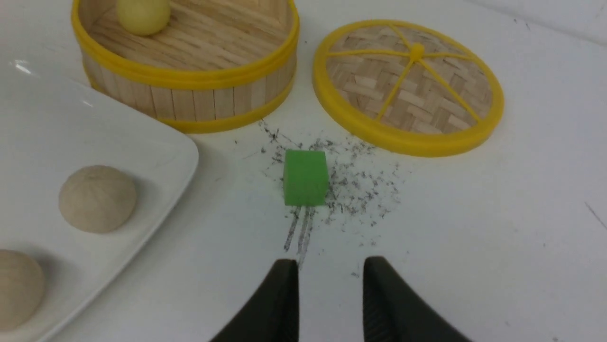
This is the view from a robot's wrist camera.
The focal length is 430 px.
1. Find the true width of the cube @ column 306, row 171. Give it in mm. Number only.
38
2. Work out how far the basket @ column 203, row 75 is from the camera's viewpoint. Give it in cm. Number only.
37.1
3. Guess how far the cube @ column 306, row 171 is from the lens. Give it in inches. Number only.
14.1
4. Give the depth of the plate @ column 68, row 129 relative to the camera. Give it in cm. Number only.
39.5
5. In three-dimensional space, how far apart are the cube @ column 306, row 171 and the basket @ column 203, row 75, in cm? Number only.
12.3
